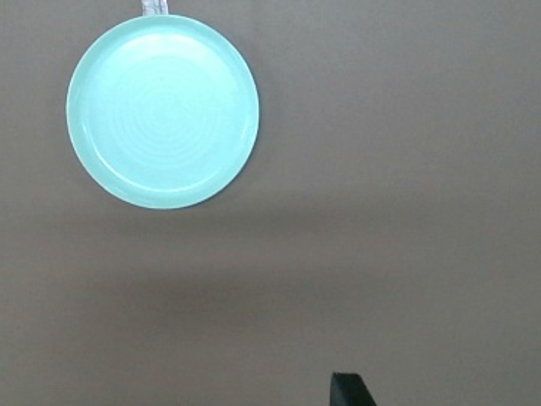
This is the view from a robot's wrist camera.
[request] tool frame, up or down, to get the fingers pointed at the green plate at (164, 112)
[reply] Up
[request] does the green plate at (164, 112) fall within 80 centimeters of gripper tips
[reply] Yep
